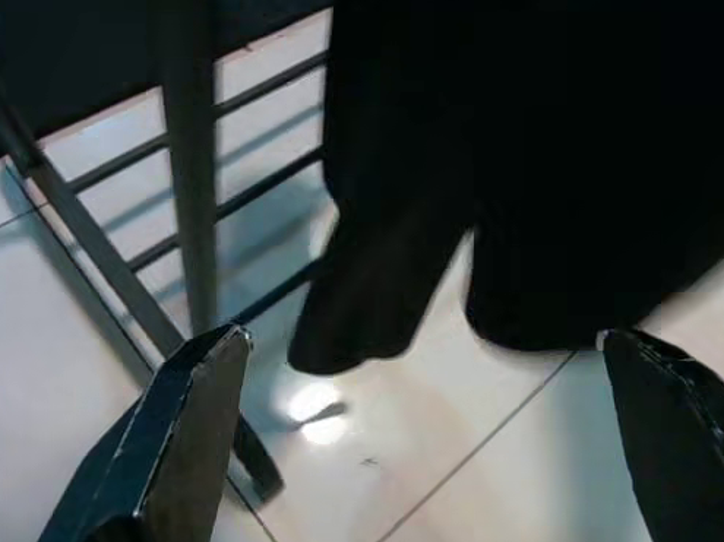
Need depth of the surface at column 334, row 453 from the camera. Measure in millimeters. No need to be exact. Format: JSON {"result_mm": 671}
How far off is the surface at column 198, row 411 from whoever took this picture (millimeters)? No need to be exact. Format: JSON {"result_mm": 84}
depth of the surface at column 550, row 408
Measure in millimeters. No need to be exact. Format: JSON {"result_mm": 744}
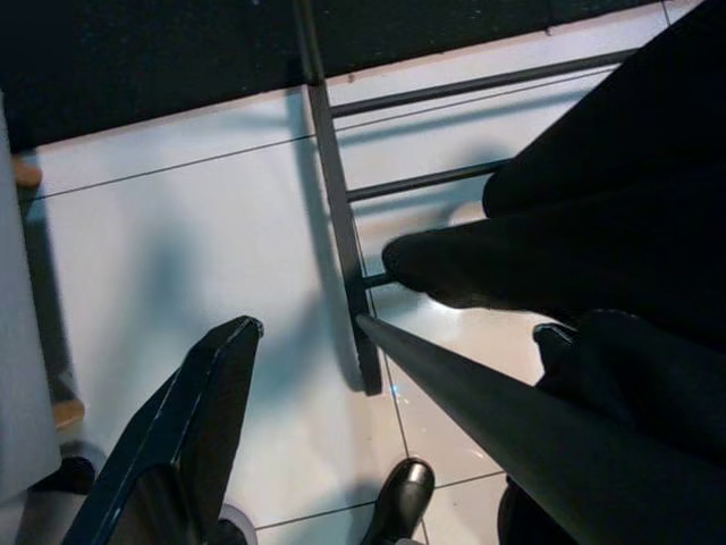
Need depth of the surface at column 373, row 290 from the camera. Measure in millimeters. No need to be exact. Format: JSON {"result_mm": 672}
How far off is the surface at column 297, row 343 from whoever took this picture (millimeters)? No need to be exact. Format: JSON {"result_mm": 667}
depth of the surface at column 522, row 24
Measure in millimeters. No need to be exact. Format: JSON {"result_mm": 710}
